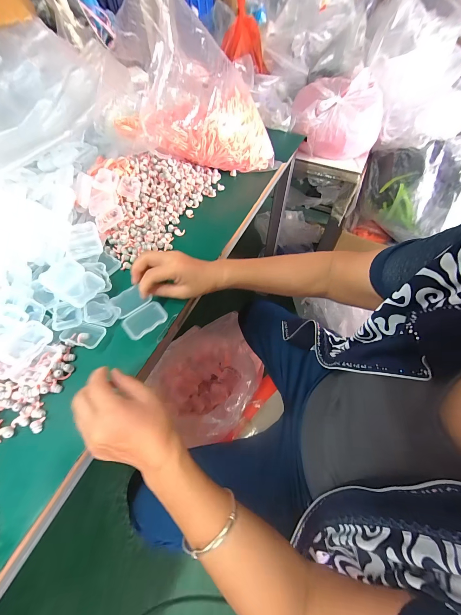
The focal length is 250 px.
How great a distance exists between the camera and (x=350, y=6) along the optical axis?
670mm

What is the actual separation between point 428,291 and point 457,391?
0.333 feet

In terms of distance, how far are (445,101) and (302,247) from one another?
69.0 cm

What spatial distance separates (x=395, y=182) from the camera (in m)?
0.76

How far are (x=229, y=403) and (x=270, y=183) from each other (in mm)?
494

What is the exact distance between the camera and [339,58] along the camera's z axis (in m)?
0.76

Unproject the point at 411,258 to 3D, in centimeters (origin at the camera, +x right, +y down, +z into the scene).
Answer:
(20.1, -5.5, 28.1)

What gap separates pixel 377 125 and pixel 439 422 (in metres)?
0.79

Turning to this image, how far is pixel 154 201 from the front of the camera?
0.50 meters

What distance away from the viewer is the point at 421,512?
18.9 centimetres

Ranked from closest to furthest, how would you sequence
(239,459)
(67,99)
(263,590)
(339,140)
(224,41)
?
(263,590) → (239,459) → (67,99) → (339,140) → (224,41)

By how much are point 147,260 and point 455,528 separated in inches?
15.26

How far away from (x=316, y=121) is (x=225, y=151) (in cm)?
31.8

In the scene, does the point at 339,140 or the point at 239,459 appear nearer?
the point at 239,459

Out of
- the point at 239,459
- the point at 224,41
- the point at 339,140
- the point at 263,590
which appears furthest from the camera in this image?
the point at 224,41

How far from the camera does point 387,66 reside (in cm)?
68.5

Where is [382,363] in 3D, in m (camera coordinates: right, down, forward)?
(0.177, 0.066, 0.295)

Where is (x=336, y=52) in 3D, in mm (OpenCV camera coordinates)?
(309, -741, 737)

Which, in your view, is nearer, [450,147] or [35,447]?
[35,447]

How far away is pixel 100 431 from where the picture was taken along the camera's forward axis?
24.5 cm

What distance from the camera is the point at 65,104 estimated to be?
1.689 ft

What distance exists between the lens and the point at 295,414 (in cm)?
46.0

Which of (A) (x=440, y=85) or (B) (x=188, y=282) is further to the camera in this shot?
(A) (x=440, y=85)
